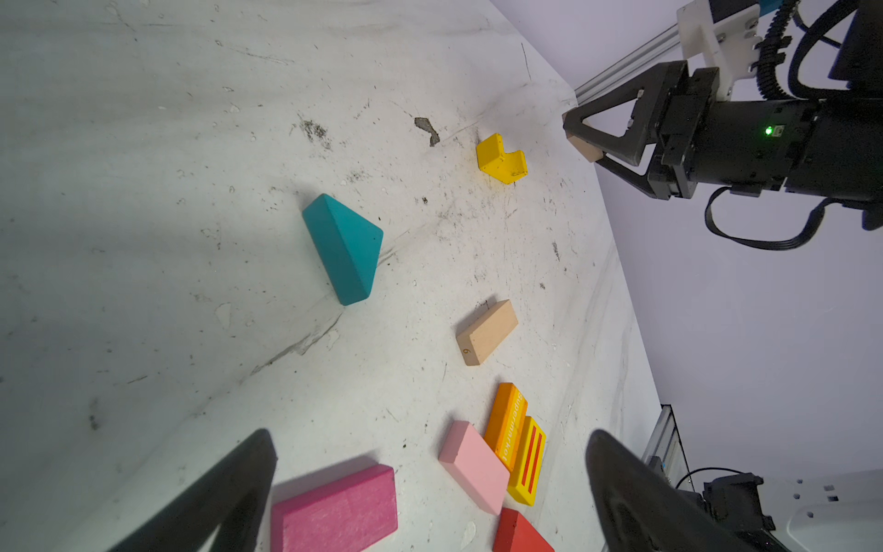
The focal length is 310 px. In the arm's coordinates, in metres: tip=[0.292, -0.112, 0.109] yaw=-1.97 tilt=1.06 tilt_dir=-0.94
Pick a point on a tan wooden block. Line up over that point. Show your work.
Tan wooden block: pixel (485, 334)
Where the gripper would land: (302, 434)
Error right in the image ≈ 0.140 m
Error up in the image ≈ 0.064 m
Image right, in the arm's axes = (cos(yaw), sin(yaw)) = (cos(-1.97), sin(-1.97)) = (-0.389, -0.921)
Image up, in the arm's axes = (-sin(yaw), cos(yaw)) = (0.921, -0.389)
Move = error right · image right + error up · image up = 0.140 · (-0.389, -0.921) + 0.064 · (0.921, -0.389) = (0.004, -0.154) m
Target = tip + move = (0.292, -0.112) + (0.004, -0.154) = (0.296, -0.266) m
Length of the move = √(0.004² + (-0.154)²) = 0.154 m
Lined up to begin with (within 0.02 m)? 0.154 ≥ 0.02, so no
